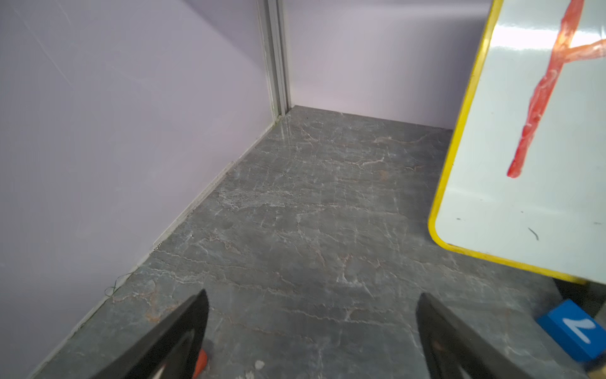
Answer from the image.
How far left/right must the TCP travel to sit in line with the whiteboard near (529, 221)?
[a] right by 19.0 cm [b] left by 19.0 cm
[a]
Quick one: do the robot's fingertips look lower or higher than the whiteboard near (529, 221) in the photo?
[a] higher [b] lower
[b]
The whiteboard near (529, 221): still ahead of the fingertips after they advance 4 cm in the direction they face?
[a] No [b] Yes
[b]
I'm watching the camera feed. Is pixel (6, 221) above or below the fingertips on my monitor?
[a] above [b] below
[a]
